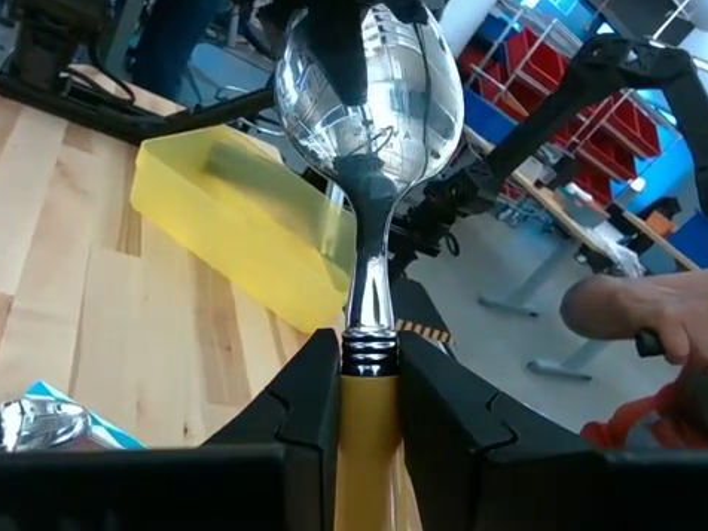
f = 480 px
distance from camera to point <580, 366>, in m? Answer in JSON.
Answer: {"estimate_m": 3.248}
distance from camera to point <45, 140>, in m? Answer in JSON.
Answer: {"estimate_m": 0.476}
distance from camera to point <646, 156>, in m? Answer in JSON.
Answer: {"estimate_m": 4.783}
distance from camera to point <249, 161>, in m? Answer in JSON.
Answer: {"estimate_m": 0.613}
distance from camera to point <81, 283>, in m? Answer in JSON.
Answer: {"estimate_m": 0.364}
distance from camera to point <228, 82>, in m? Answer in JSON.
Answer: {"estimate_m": 3.188}
